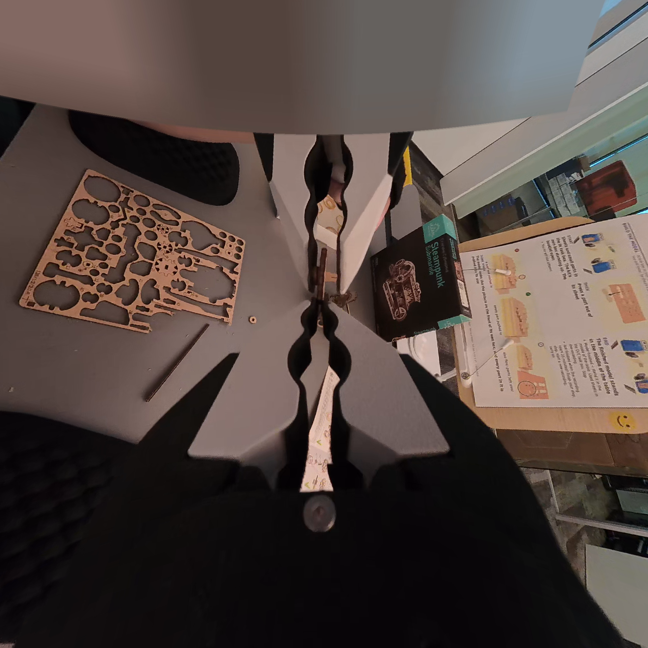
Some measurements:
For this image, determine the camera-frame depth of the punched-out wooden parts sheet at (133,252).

About 30.3cm.

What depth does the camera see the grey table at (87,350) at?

About 25.6cm.

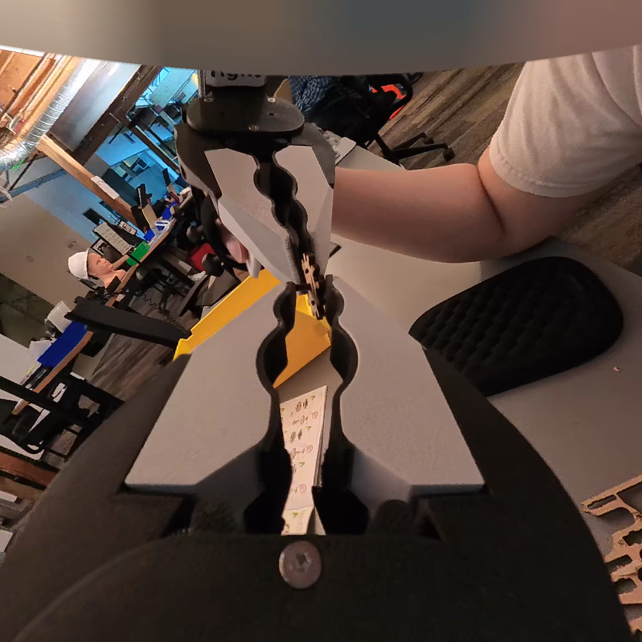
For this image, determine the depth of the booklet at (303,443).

About 44.5cm.

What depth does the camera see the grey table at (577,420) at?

About 27.0cm.

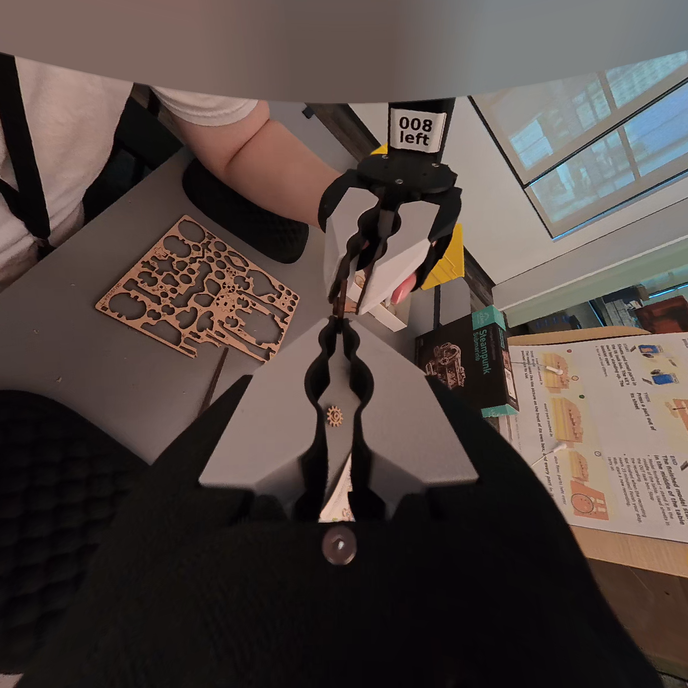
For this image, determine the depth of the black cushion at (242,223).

About 40.5cm.

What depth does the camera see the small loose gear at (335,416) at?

About 40.6cm.

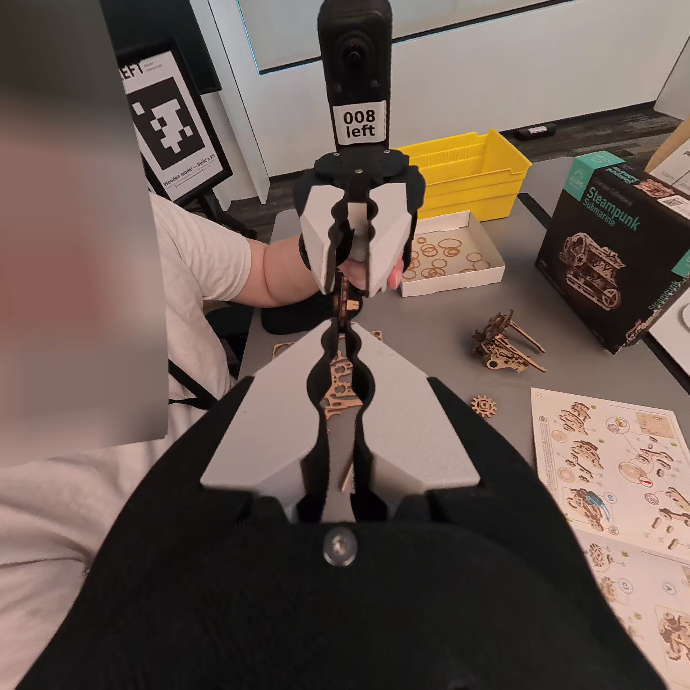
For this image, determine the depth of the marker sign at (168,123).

About 72.9cm.

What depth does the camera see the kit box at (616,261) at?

About 34.3cm.

